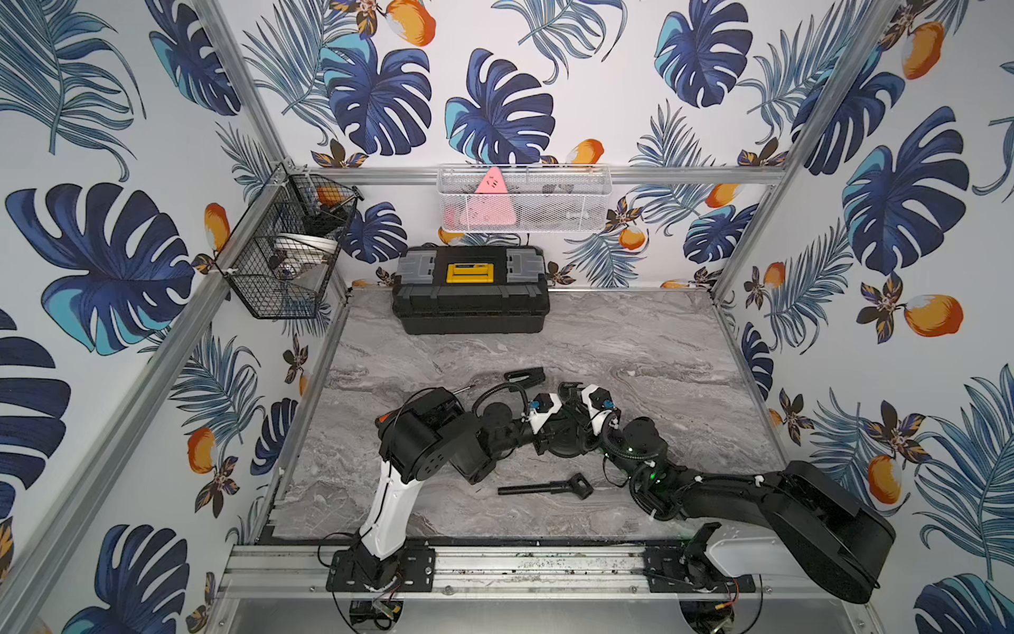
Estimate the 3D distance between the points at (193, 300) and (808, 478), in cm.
95.0
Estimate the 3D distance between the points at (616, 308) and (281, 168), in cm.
95.2
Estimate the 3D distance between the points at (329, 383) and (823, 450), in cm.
117.1
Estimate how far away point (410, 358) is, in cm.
107.8
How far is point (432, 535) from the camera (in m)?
0.81
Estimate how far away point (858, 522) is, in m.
0.45
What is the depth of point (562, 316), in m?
1.18
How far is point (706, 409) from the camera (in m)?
0.98
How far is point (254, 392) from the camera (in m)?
0.86
